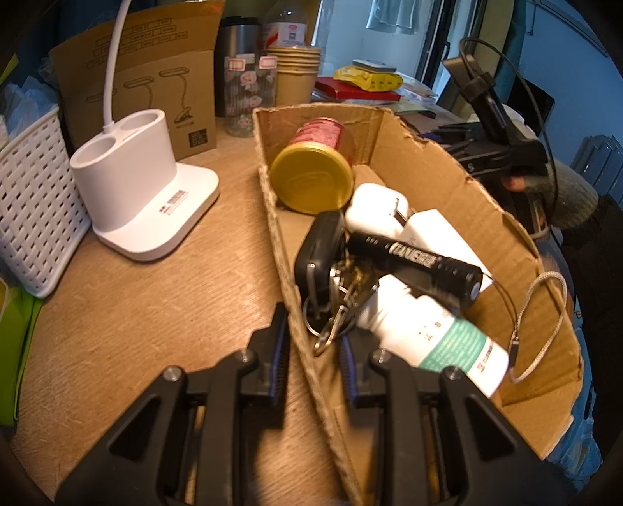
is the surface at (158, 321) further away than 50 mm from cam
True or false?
True
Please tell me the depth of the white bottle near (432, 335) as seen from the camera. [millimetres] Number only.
84
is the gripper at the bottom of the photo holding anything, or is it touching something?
not holding anything, just by the box's edge
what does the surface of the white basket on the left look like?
it has a woven-looking pattern with lots of small holes.
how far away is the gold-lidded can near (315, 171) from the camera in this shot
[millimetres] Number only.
147
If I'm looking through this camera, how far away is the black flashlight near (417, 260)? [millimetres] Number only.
101
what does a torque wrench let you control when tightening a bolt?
how much torque is applied
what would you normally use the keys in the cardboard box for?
opening locks
